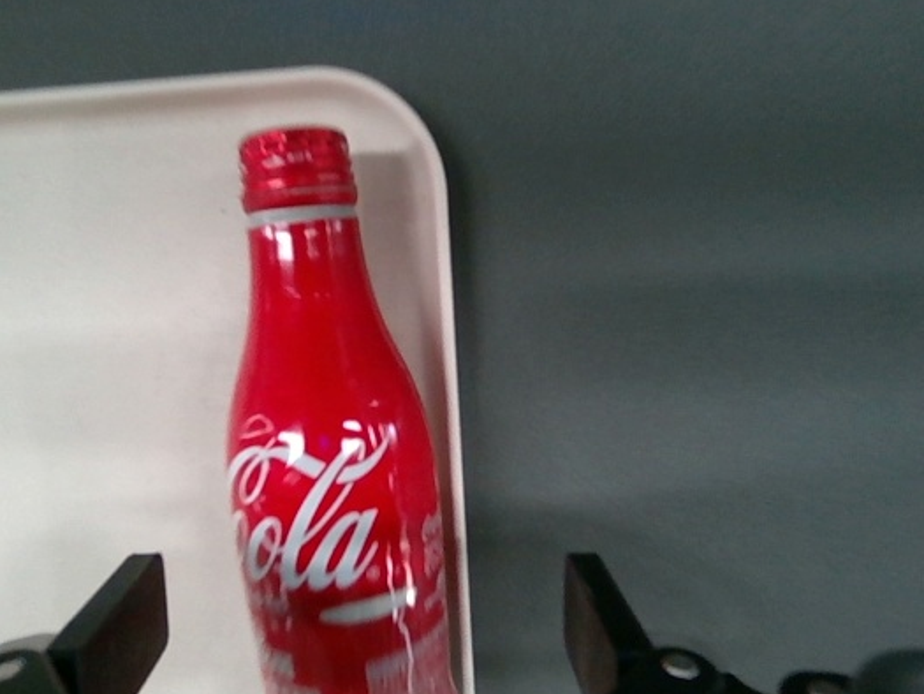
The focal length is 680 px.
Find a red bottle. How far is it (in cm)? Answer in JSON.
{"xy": [331, 464], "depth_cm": 15.6}
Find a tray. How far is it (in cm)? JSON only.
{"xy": [37, 266], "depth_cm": 20.7}
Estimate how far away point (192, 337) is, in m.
0.206
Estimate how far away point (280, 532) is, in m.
0.157
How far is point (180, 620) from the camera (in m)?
0.212
